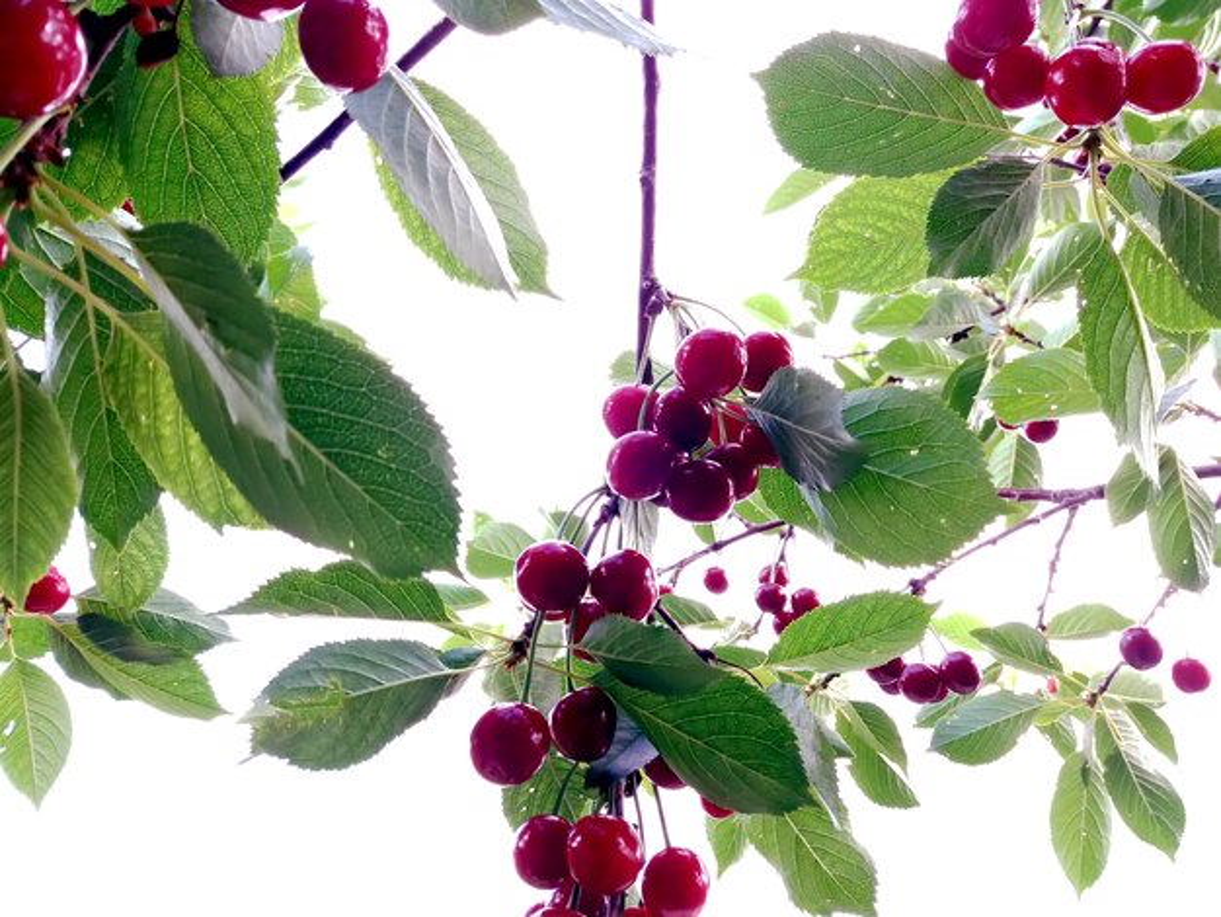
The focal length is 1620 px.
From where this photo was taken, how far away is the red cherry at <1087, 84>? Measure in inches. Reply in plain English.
15.5 inches from the camera.
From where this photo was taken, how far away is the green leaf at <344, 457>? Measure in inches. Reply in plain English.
12.1 inches from the camera.
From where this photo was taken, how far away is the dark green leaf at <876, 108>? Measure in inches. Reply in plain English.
16.7 inches from the camera.
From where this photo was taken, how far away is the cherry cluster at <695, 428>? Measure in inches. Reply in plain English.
16.6 inches from the camera.
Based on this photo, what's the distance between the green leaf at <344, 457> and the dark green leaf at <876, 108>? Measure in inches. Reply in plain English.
It's about 7.5 inches.
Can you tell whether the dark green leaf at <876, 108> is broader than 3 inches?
no
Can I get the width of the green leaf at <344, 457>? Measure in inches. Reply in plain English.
Roughly 1.4 inches.
